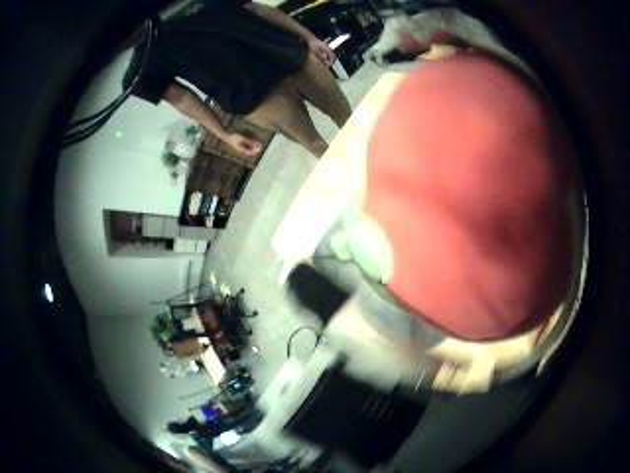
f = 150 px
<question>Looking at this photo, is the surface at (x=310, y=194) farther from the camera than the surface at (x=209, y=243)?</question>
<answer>No</answer>
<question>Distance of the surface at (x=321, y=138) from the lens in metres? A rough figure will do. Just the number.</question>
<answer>0.9</answer>
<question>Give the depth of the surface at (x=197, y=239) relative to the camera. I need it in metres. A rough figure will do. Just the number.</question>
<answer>2.2</answer>
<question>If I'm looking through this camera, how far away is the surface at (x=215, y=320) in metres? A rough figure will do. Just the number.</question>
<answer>1.4</answer>
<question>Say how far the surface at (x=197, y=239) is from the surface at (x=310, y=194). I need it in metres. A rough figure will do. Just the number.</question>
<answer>2.7</answer>
